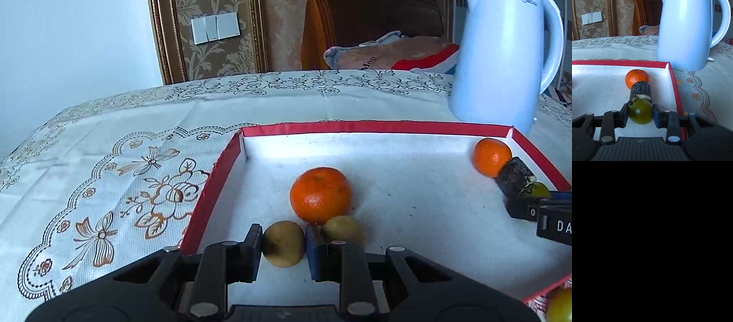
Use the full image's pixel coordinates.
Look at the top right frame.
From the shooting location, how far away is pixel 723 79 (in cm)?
25.1

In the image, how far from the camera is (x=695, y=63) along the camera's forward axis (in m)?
0.274

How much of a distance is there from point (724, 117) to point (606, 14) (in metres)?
1.040

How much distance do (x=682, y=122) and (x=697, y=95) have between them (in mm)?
131

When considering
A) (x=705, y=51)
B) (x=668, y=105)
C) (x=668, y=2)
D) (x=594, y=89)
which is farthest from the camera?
(x=705, y=51)

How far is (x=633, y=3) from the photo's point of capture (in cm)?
97.4

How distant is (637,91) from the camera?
14.5cm

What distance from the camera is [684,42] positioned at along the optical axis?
250 millimetres

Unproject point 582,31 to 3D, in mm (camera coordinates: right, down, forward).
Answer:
(-559, -401, 731)

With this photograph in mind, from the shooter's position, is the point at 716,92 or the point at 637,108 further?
the point at 716,92

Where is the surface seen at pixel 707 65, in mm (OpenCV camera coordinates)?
(164, -43, 308)

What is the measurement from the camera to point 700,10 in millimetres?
206

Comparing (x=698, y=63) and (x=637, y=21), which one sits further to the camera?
(x=637, y=21)

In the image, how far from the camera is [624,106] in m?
0.122

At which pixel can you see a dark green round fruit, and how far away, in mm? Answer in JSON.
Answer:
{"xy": [641, 113], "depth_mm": 122}

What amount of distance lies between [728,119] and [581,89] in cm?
28.4

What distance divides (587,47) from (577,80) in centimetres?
23.6

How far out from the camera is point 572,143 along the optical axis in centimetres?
4.2
